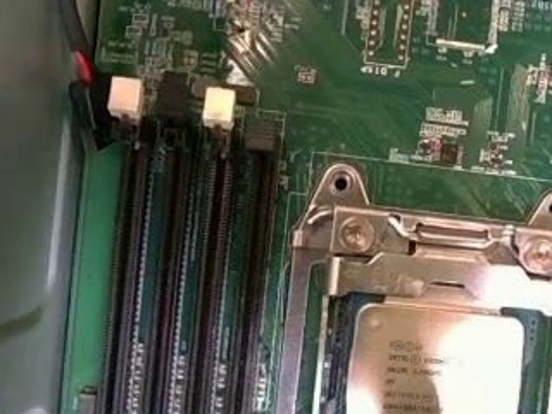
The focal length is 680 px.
- The spot at pixel x=407, y=275 — depth? Round it. Reply in plain English.
- 0.16 m.
- At what distance from the camera does the spot at pixel x=328, y=304 appear? Round it. Reply in plain English.
- Roughly 0.17 m from the viewpoint.
- What's the camera depth reading for the spot at pixel x=333, y=319? Round it. Reply in plain English.
- Estimated at 0.17 m.
- For this image, determine the depth of the spot at pixel x=175, y=252. Round it. Reply in plain English.
- About 0.17 m.
- what's the real distance the spot at pixel x=407, y=275 to the spot at pixel x=333, y=319
Round it. Reply in plain English.
- The distance is about 0.02 m.
- So how far away from us is the spot at pixel x=114, y=190 in this picture? Round it. Reply in plain English.
- Depth: 0.17 m.
- Work out how far the spot at pixel x=194, y=37 is from the camera's viewpoint. Round it. Reply in plain English.
- Approximately 0.17 m.
